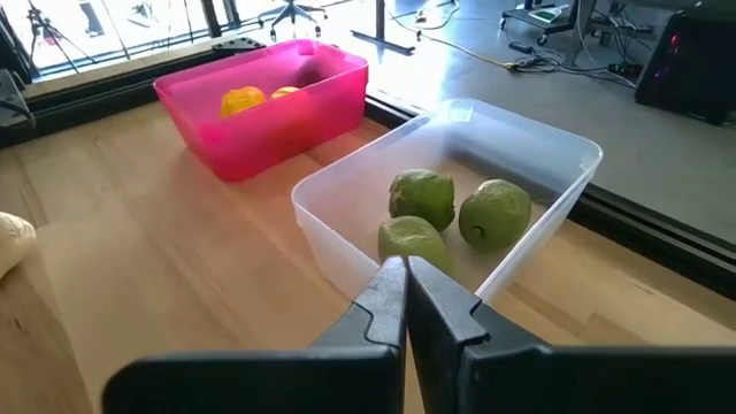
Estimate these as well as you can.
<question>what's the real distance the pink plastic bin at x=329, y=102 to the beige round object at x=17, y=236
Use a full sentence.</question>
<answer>The 3D distance between the pink plastic bin at x=329, y=102 and the beige round object at x=17, y=236 comes to 0.262m.</answer>
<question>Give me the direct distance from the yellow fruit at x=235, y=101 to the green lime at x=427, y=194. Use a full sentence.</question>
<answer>The distance of the yellow fruit at x=235, y=101 from the green lime at x=427, y=194 is about 0.223m.</answer>
